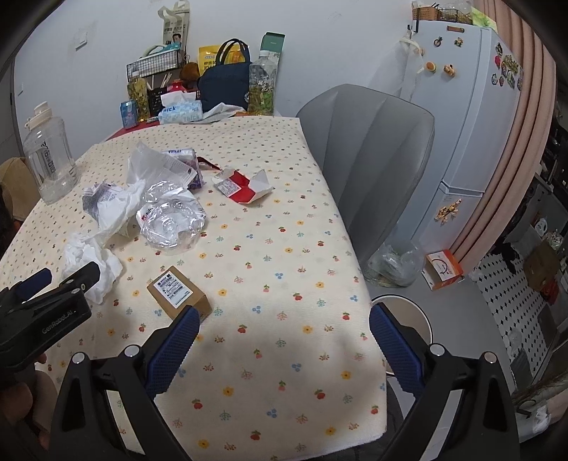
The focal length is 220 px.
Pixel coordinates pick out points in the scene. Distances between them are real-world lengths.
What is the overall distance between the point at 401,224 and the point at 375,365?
1.181m

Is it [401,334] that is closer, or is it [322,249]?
[401,334]

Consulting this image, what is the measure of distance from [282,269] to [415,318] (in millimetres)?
556

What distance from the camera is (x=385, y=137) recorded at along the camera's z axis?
1.772ft

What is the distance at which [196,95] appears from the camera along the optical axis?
1.817 ft

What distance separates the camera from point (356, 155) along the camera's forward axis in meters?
0.639

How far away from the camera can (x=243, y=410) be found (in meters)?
0.113

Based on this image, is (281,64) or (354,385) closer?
(354,385)

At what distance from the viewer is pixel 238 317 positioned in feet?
0.552

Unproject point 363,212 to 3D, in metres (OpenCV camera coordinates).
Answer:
(0.236, -0.057, 0.624)

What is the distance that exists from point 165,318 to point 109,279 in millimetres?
79

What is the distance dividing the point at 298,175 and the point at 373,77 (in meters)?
1.044

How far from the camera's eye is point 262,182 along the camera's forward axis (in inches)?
10.99

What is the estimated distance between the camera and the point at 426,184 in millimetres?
921

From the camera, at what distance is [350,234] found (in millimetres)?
685

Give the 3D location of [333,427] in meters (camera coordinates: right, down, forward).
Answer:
(0.036, 0.139, 0.105)

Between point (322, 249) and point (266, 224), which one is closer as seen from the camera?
point (322, 249)

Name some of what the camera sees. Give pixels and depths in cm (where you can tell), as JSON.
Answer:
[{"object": "grey chair", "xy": [369, 149], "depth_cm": 59.4}, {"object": "clear bag", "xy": [394, 263]}, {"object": "fridge", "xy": [472, 124]}, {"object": "white bin", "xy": [408, 319], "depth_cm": 55.3}, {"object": "small cardboard box", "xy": [178, 293], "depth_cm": 14.9}]
